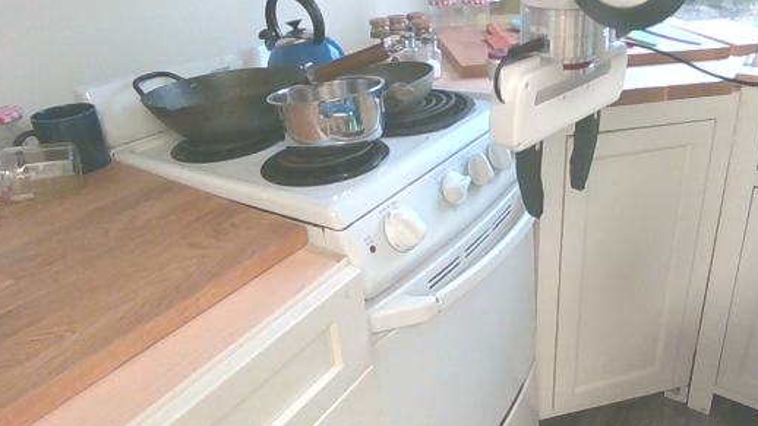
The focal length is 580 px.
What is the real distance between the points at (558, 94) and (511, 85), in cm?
7.1
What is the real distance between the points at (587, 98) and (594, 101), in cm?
1.7
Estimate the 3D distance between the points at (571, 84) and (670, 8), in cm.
19.0
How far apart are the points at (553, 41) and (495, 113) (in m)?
0.091
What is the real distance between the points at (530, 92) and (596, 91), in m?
0.120
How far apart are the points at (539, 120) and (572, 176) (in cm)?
15.2
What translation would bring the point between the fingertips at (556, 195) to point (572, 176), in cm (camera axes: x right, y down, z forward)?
2.5, -2.2, 2.5
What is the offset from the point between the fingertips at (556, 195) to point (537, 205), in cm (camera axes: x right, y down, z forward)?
-2.9, 0.8, -4.2
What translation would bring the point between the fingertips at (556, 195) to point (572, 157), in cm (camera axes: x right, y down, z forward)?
2.2, -4.5, 1.4
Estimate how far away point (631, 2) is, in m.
0.433
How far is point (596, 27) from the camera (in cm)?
46.5
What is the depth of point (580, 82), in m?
0.627
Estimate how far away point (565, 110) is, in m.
0.618
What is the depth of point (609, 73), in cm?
66.1
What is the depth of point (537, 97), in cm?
58.2
